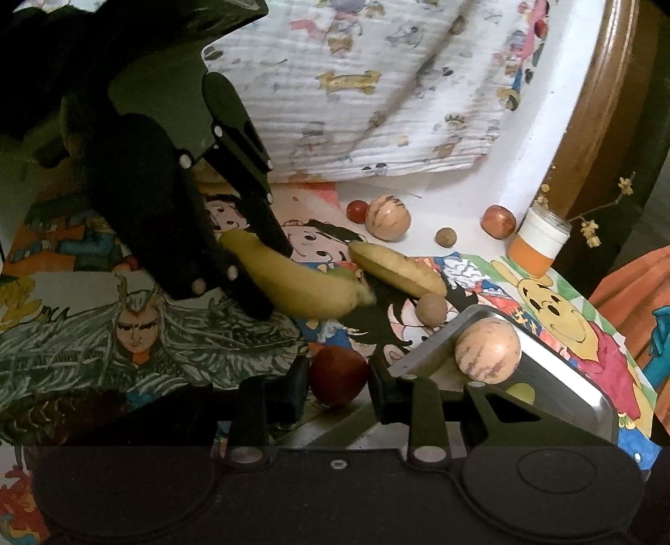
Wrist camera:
The striped melon at (x=488, y=349) — depth in millimetres? A rough figure will do. Answer in a sentence.
Measured from the camera, the striped melon at (x=488, y=349) is 208 millimeters away.
which is deeper the red fruit at (x=336, y=375) or the spot at pixel (x=403, y=95)
Answer in a sentence.
Between the red fruit at (x=336, y=375) and the spot at pixel (x=403, y=95), the one lying at greater depth is the spot at pixel (x=403, y=95).
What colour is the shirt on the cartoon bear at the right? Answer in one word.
Red
What's the range from the camera to the tray at (x=435, y=335) in millimetres? A rough figure will do. Answer in a sentence.
The image puts the tray at (x=435, y=335) at a depth of 240 millimeters.
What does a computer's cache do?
It keeps frequently used data close at hand so it can be fetched more quickly.
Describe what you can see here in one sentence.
A black gripper holds a yellow, banana-like fruit over a surface covered in cartoon pictures, while another gripper in front has a round red item between its fingers and a metal tray and more fruit lie nearby.
Tell me the depth offset from the spot at pixel (x=510, y=473) to the spot at pixel (x=315, y=377). [millimetres] A rough figure will do. Answer in a sentence.
The additional distance from the camera to the spot at pixel (x=315, y=377), beyond the spot at pixel (x=510, y=473), is 102 millimeters.
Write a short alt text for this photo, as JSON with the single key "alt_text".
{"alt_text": "Robot grippers among assorted fruit and a metal tray on a surface covered in cartoon pictures"}
